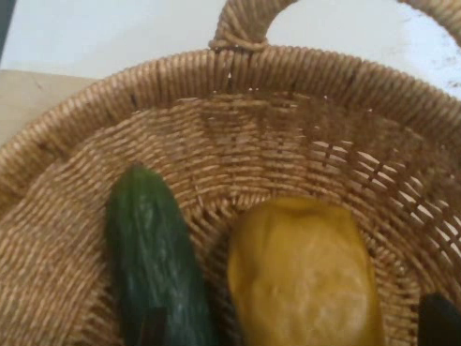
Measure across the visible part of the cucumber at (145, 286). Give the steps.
Actual span ≈ 3.8 cm
Opposite edges: (114, 295), (201, 272)
Span in pixels = √((201 - 114)² + (295 - 272)²) = 90 px
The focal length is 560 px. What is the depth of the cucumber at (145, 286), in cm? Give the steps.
Depth = focal length × actual span / span in pixels = 560 × 3.8 / 90 = 23.6 cm
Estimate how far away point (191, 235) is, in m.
0.27
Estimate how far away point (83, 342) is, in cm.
26.8
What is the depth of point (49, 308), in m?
0.26
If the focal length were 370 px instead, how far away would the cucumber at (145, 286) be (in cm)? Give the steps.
Depth = focal length × actual span / span in pixels = 370 × 3.8 / 90 = 15.6 cm
